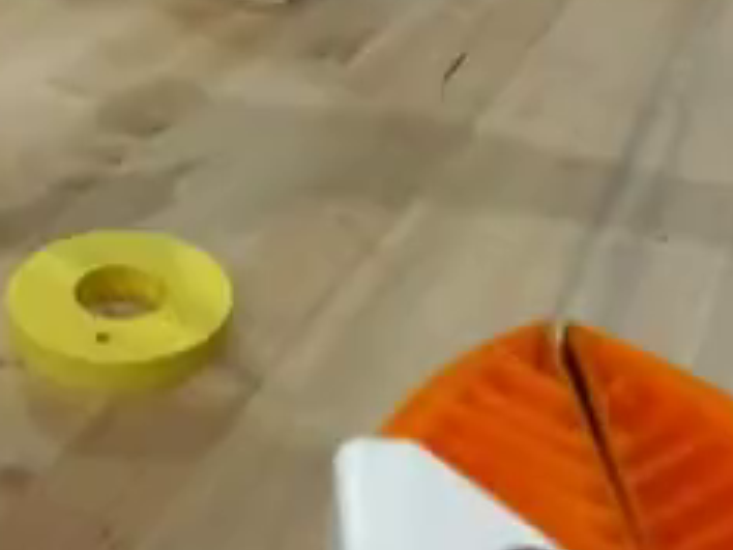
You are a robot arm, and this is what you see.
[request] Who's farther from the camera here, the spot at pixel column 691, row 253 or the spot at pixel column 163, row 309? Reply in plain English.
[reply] The spot at pixel column 691, row 253 lies farther out.
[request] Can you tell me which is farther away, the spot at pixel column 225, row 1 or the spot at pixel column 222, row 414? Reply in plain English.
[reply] The spot at pixel column 225, row 1, by depth.
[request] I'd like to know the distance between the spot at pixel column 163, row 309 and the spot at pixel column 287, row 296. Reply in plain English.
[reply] Roughly 6.2 centimetres.
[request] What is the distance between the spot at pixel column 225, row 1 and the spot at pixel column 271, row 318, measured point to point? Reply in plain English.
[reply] About 34.2 centimetres apart.
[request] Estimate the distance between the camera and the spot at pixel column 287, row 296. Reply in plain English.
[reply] Depth: 47.9 centimetres.
